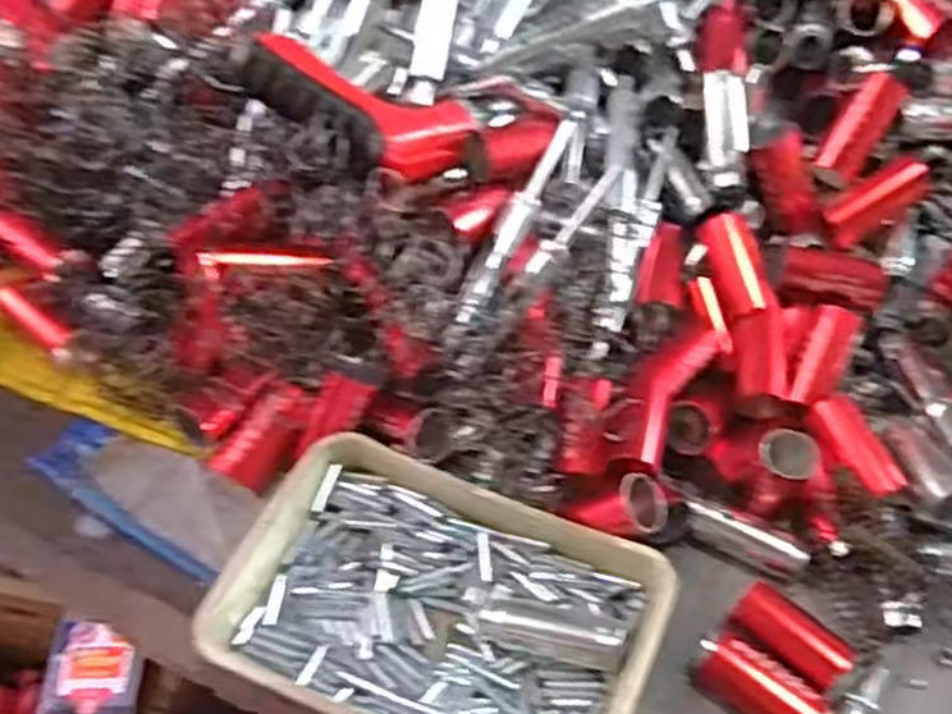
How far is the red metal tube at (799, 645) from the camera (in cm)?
45.7
